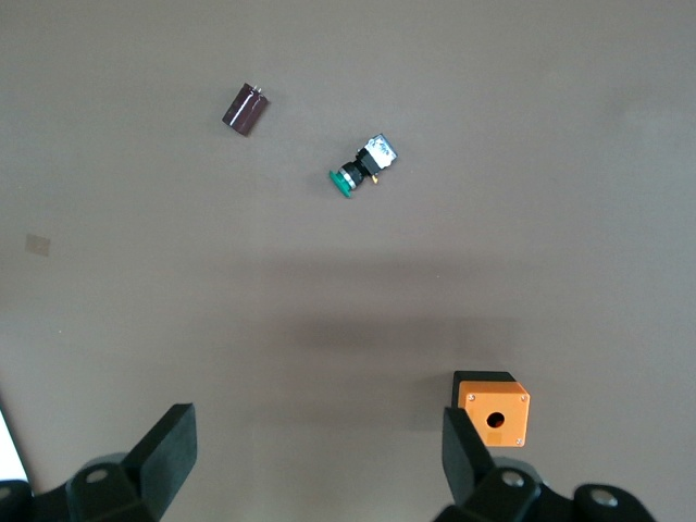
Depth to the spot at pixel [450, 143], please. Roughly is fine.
0.51 meters.
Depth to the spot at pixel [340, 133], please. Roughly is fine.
0.51 meters.
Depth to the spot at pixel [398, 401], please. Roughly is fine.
0.57 meters.
